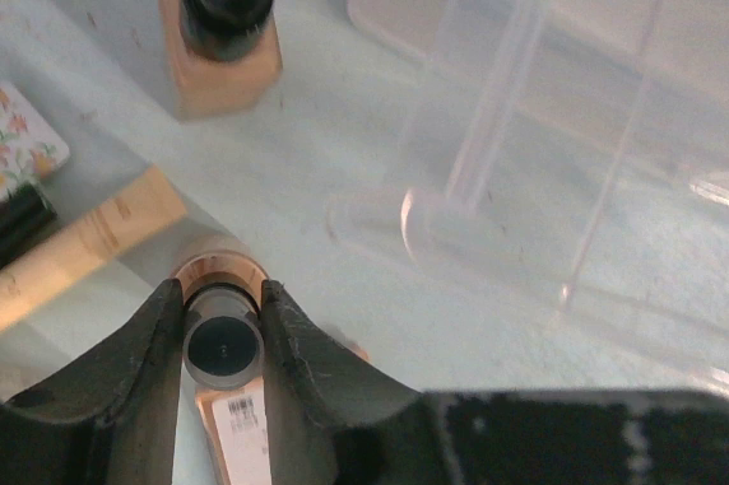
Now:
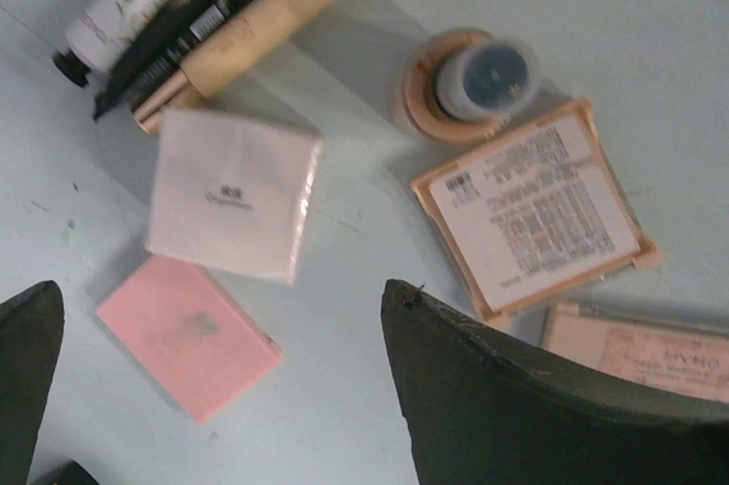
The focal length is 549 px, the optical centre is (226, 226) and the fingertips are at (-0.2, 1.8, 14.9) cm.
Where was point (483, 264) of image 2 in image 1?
out of view
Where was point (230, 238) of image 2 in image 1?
out of view
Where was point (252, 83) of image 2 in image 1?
[28, 330]
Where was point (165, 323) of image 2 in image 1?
out of view
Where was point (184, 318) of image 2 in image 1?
out of view
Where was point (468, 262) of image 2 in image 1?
out of view
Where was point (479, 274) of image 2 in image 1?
out of view
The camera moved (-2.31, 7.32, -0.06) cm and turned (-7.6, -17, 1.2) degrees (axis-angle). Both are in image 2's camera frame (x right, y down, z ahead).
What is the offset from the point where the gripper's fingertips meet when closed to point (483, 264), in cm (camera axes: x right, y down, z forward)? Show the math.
In image 1: out of view, so can't triangulate
Estimated depth: about 21.8 cm
Right of the camera = (x - centre x) * depth / focal length = (483 - 226) * 21.8 / 549 = 10.2 cm
Down from the camera = (y - centre y) * depth / focal length = (264 - 226) * 21.8 / 549 = 1.5 cm
From the fingertips = (right, down, depth) - fingertips = (10.2, 1.5, 21.8) - (-0.2, 1.8, 14.9) = (10.4, -0.3, 6.9) cm
If I closed now, would that point be between the fingertips? no
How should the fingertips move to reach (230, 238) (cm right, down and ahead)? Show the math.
In image 1: out of view, so can't triangulate
Estimated depth: about 20.0 cm
Right of the camera = (x - centre x) * depth / focal length = (230 - 226) * 20.0 / 549 = 0.1 cm
Down from the camera = (y - centre y) * depth / focal length = (238 - 226) * 20.0 / 549 = 0.4 cm
From the fingertips = (right, down, depth) - fingertips = (0.1, 0.4, 20.0) - (-0.2, 1.8, 14.9) = (0.3, -1.4, 5.1) cm
If I closed now, would that point be between the fingertips? no
